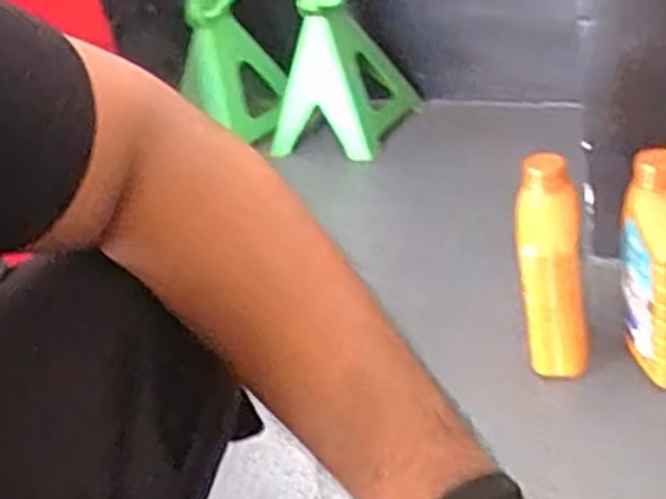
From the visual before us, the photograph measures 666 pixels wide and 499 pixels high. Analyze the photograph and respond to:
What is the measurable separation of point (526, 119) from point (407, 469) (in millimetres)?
1379

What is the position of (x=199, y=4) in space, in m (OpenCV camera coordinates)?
(-0.272, -0.497, 1.651)

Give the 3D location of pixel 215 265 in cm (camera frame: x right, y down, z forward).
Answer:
(-5.1, 0.7, 35.3)

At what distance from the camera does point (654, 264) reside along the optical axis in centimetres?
79.4

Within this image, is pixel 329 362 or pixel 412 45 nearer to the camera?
pixel 329 362

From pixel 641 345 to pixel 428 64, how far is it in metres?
0.992

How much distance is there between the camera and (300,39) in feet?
5.096

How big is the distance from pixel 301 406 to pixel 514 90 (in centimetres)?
138.3

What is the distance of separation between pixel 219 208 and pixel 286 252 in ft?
0.115

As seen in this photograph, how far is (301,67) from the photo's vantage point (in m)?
1.573

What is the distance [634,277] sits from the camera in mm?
827

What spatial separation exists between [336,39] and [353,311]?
1206 mm

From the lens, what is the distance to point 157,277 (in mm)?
370

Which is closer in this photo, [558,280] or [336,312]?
[336,312]

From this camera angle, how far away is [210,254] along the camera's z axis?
1.163 feet

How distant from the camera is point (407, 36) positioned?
169.4 cm

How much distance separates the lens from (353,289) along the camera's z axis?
367 mm

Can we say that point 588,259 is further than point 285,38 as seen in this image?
No

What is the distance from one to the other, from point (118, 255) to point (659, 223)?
59.8 centimetres

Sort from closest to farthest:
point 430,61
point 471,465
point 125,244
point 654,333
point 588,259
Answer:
1. point 471,465
2. point 125,244
3. point 654,333
4. point 588,259
5. point 430,61

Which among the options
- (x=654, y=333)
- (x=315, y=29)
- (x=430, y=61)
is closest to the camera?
(x=654, y=333)

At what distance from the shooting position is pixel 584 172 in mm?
1111

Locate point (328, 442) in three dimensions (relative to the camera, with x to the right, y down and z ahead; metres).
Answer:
(-0.002, 0.082, 0.345)
